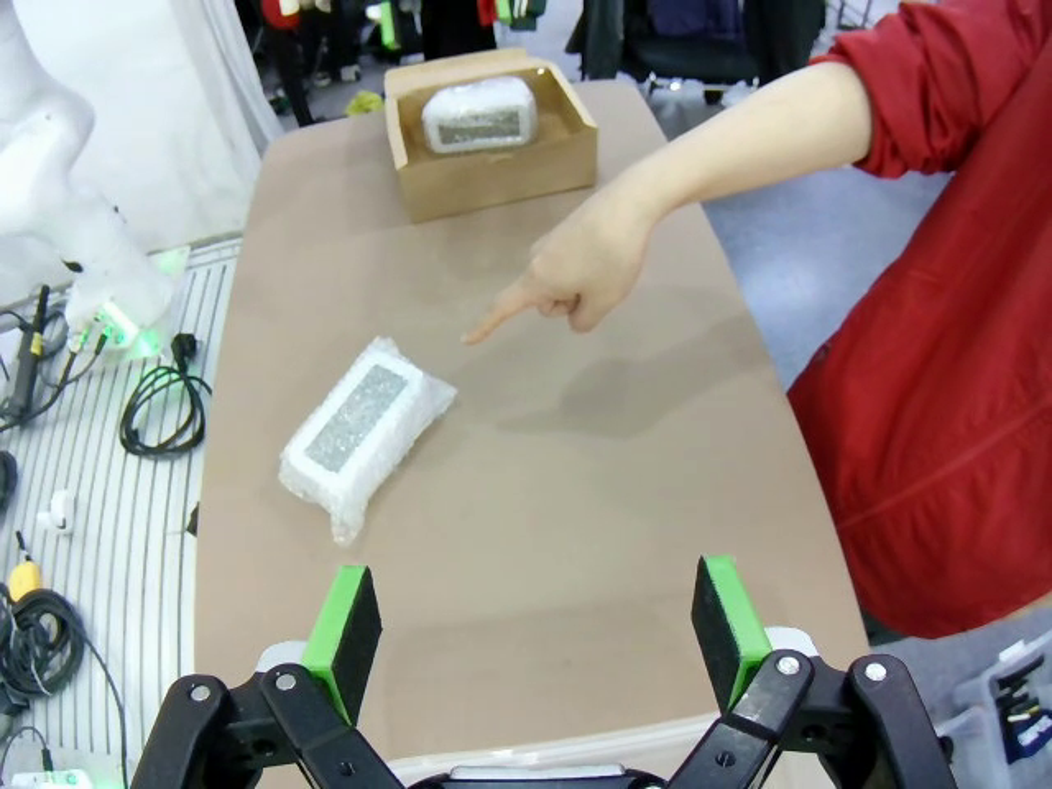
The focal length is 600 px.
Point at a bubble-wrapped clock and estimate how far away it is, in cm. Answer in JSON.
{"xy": [360, 433], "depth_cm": 50.3}
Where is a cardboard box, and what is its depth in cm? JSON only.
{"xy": [492, 168], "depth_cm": 67.1}
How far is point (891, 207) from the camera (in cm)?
201.0
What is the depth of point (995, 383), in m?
0.363
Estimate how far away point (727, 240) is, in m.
1.912
